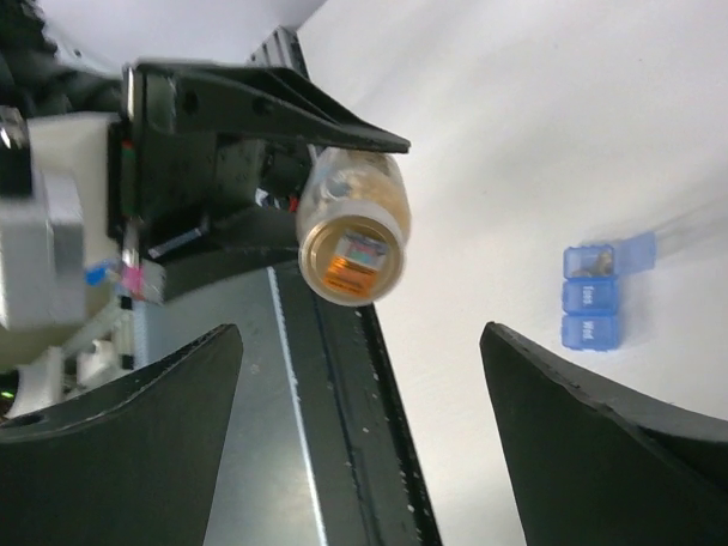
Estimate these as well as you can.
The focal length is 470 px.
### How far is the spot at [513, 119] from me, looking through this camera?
about 483 mm

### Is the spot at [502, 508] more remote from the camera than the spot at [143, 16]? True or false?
false

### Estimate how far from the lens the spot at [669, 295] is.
about 362 mm

